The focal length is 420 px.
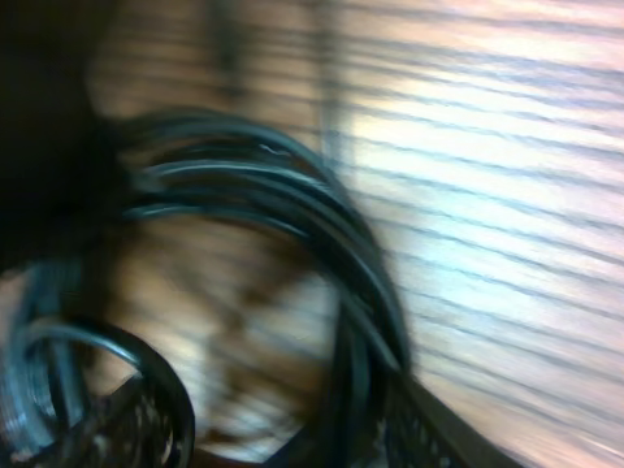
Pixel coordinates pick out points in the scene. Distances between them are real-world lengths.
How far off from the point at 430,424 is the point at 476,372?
53mm

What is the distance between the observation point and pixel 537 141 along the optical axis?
0.390 ft

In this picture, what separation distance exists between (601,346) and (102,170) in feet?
0.47

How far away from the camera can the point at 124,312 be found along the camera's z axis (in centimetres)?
12.5

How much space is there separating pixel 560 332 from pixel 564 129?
5.5 cm

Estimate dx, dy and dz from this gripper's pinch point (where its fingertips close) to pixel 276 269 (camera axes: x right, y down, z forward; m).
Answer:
(-0.004, -0.024, 0.024)

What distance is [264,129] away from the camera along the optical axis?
4.89 inches

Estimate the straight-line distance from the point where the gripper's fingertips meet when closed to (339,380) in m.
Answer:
0.02

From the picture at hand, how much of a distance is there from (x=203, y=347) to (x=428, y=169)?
0.08m

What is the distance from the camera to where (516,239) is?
11.7cm

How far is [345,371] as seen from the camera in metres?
0.11

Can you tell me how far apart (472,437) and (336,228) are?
2.52 inches

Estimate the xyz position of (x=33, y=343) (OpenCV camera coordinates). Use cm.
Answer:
(-8.7, 3.4, 12.5)

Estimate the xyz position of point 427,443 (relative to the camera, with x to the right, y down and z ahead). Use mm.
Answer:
(19, 35, 71)

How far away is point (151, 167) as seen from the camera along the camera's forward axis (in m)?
0.12

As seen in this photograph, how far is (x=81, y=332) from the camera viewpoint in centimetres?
12.1

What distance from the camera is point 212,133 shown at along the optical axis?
12.4 centimetres

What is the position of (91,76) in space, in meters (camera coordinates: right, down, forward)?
(-0.071, -0.051, 0.131)

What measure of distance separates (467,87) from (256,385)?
103mm

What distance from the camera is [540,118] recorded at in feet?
0.39

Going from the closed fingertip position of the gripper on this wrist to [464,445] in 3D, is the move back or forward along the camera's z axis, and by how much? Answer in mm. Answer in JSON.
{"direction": "back", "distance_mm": 32}

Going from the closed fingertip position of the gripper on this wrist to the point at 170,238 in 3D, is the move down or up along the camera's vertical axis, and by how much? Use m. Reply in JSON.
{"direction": "up", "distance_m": 0.033}
